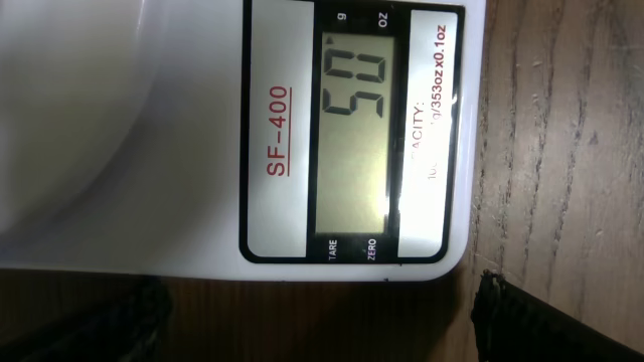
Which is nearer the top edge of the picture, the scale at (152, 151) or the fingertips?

The scale at (152, 151) is nearer the top of the picture than the fingertips.

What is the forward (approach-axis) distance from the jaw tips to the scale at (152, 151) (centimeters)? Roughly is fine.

The scale at (152, 151) is 1 cm ahead.

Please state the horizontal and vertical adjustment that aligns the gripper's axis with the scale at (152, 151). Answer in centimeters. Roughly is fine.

You'd move 4 cm to the left and 4 cm up.

